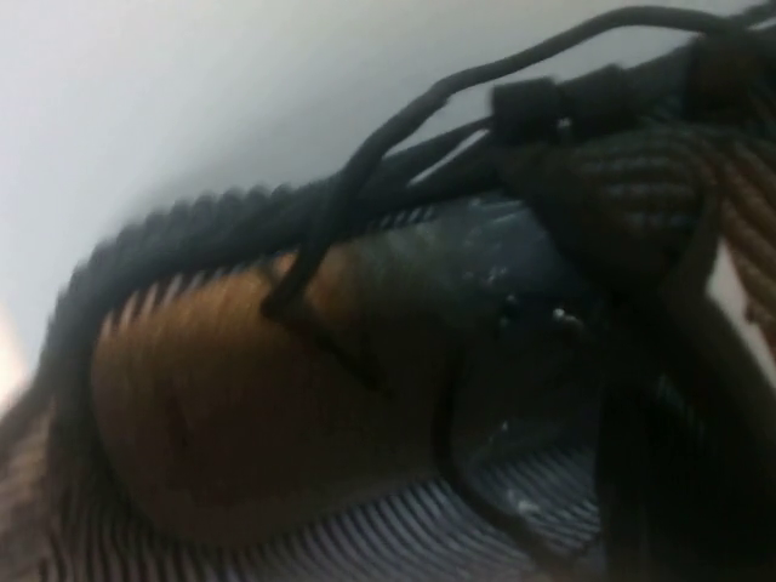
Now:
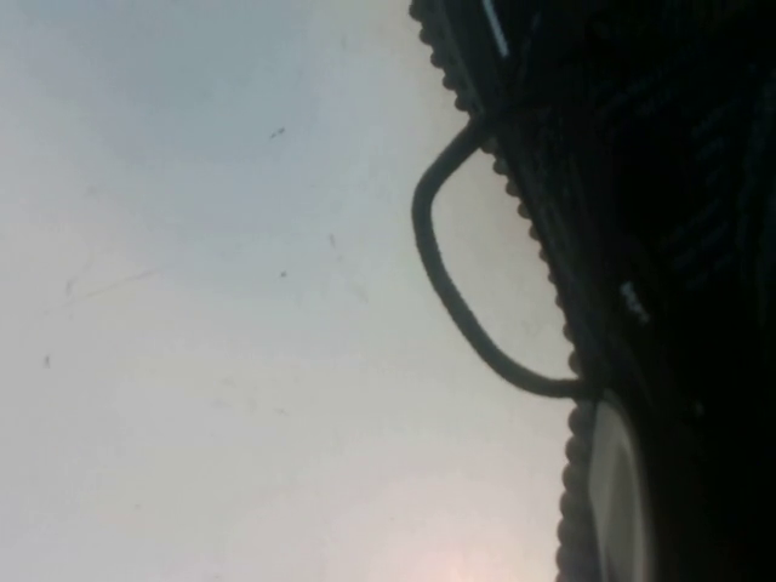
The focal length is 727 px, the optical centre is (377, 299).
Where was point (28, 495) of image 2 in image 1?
out of view
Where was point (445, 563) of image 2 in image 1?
out of view
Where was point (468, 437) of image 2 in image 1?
out of view
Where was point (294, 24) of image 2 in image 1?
out of view
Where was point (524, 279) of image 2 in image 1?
out of view
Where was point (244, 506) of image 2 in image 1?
out of view
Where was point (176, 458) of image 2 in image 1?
out of view
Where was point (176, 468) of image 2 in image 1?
out of view
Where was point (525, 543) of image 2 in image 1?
out of view
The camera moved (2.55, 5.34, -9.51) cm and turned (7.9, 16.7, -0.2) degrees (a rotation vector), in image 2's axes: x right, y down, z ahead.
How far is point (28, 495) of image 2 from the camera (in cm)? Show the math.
Match in image 1: out of view, so can't triangulate
Depth: about 26.1 cm
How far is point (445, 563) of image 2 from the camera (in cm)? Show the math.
Match in image 1: out of view, so can't triangulate
Depth: about 31.2 cm
